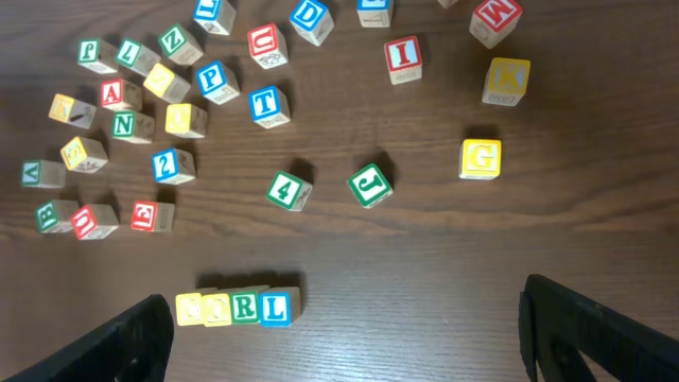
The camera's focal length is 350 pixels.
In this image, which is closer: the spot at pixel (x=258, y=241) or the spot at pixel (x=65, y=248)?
The spot at pixel (x=258, y=241).

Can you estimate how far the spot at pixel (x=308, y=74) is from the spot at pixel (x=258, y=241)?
18.4 cm.

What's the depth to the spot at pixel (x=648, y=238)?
28.1 cm.

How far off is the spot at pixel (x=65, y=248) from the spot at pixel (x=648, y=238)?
61.0 cm.

